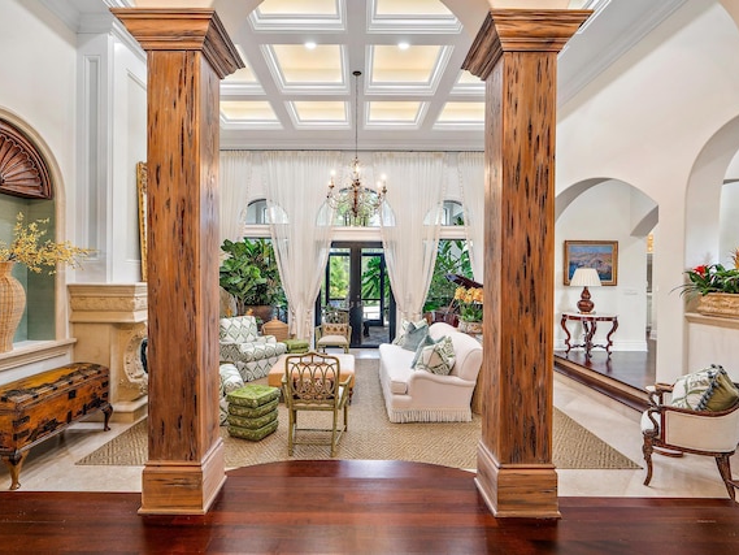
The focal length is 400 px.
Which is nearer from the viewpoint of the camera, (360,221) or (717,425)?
(717,425)

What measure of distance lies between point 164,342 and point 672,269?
182 inches

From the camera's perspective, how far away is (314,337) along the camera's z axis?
776 centimetres

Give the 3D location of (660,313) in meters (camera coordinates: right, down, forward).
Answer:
(3.03, 0.38, 4.28)

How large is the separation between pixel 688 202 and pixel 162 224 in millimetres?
4553

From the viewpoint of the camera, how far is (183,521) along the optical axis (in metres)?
1.58

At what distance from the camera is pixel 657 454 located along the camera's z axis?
3.60 metres

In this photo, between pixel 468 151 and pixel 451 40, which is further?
pixel 468 151

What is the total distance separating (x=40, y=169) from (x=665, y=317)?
6.25 meters

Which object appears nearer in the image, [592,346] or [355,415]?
[355,415]

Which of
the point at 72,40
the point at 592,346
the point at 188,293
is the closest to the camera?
the point at 188,293

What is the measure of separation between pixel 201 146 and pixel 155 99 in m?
0.26

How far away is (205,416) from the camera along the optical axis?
1738mm

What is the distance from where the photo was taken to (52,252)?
346 cm

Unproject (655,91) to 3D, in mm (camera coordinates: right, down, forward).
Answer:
(2972, -1934, 4279)

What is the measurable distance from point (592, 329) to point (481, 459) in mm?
5533

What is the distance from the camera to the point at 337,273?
8025 mm

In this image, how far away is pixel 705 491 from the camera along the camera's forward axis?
9.81ft

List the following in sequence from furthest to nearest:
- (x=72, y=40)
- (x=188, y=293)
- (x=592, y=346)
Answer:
(x=592, y=346)
(x=72, y=40)
(x=188, y=293)

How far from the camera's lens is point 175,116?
1.65 metres

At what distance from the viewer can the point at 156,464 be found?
1.63 metres

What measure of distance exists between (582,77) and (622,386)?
3.93 meters

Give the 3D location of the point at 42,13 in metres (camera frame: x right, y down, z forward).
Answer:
(-2.97, -2.39, 3.59)
